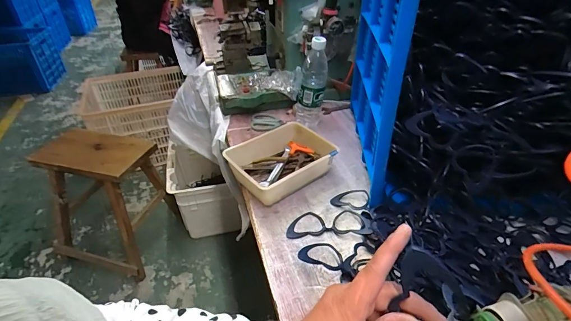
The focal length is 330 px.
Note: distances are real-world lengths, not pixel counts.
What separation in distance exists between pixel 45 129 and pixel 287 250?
7.434ft

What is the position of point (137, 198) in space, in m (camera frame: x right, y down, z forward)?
(-0.769, 0.199, 1.709)

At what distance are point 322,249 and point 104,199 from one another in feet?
4.572

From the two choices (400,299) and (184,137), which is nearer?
(400,299)

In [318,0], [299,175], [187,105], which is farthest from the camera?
[187,105]

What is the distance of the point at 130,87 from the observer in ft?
6.619

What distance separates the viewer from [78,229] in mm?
1502

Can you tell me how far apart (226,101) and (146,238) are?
0.901 m

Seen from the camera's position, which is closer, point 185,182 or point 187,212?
point 187,212

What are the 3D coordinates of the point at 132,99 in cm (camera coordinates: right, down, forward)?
(-97.9, -39.3, 211.1)

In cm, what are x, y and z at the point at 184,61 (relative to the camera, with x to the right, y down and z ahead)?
(-61.1, -59.7, 199.0)

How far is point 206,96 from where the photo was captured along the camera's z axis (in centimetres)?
118.3

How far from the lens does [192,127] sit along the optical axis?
133.4cm

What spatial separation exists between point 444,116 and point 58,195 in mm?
1286

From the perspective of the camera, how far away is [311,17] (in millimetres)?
836

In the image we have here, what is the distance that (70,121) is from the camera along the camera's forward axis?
2224 millimetres

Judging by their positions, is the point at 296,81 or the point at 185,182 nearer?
the point at 296,81

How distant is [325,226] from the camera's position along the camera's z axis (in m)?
0.603

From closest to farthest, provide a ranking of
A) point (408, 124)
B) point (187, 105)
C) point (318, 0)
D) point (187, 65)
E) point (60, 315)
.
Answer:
1. point (60, 315)
2. point (408, 124)
3. point (318, 0)
4. point (187, 105)
5. point (187, 65)

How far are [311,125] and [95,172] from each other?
75.9 centimetres

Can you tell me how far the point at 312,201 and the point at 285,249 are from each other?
0.130 meters

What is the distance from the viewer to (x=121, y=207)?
120.4 centimetres

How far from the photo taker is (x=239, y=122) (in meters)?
0.897
